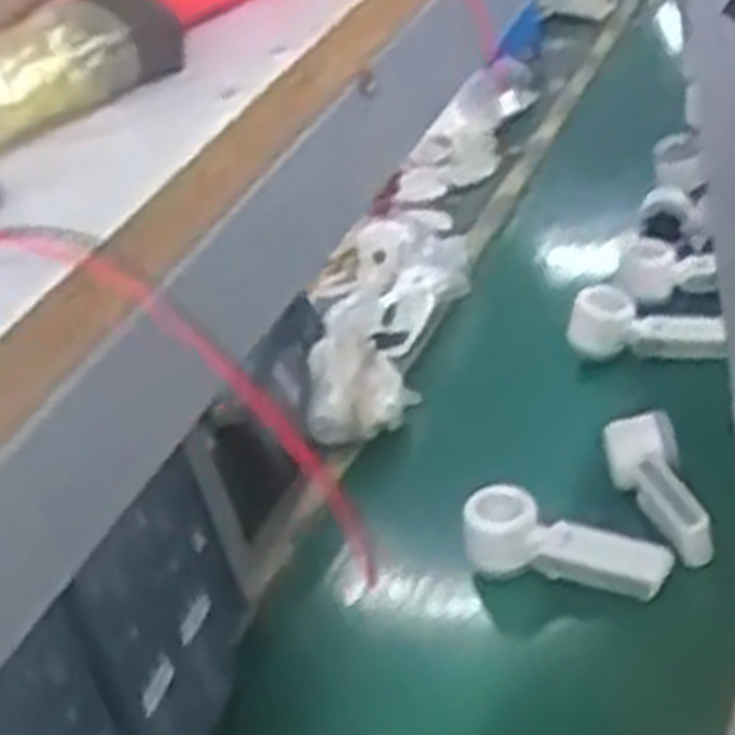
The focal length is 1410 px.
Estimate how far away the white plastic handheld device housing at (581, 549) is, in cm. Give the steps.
Endpoints: (461, 526), (673, 556)
Actual span ≈ 16.3 cm
Apparent span = √((673 − 461)² + (556 − 526)²) = 214 px
Depth = focal length × actual span ÷ apparent span = 1410 × 16.3 ÷ 214 = 107.4 cm
